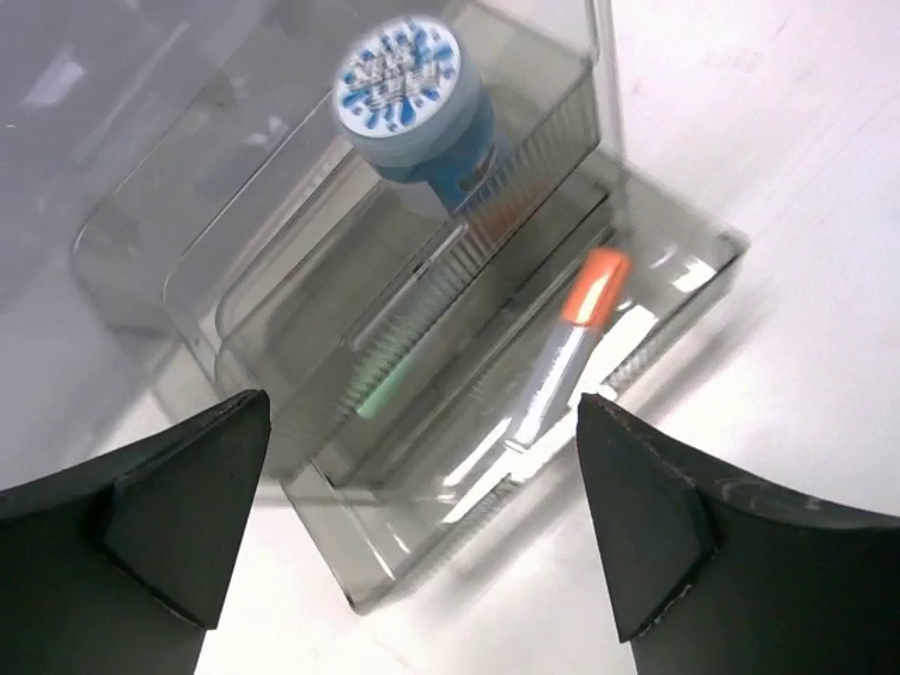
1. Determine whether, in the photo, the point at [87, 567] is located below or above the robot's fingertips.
below
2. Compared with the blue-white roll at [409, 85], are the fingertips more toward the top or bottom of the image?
bottom
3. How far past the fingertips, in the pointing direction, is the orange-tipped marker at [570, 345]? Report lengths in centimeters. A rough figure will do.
10
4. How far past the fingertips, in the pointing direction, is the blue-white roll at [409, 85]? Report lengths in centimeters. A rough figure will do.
14
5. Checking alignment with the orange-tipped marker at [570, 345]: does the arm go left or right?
right
